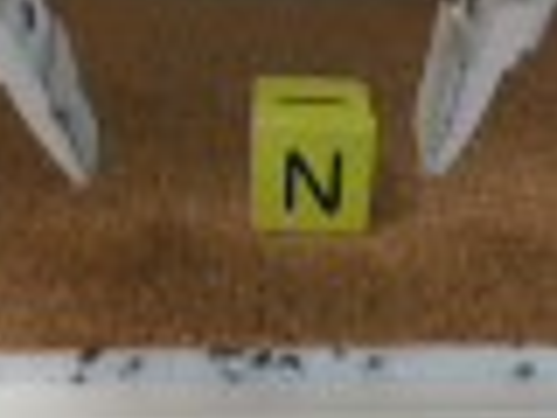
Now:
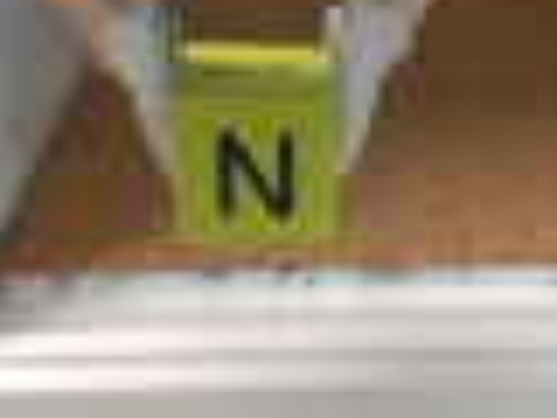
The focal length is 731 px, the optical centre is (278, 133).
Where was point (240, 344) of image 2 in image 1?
out of view
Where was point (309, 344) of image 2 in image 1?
out of view
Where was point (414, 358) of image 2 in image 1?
out of view
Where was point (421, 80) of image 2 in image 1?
hidden
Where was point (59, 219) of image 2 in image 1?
out of view
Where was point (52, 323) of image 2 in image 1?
out of view
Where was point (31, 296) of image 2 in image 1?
out of view
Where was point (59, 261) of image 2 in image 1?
out of view
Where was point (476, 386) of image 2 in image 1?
out of view
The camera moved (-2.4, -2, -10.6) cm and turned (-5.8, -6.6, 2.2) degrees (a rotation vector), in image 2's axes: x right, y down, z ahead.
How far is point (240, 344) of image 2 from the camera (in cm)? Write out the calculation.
Match in image 1: out of view, so can't triangulate
Depth ≈ 28.0 cm
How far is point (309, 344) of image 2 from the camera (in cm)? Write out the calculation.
Match in image 1: out of view, so can't triangulate
Depth ≈ 27.8 cm
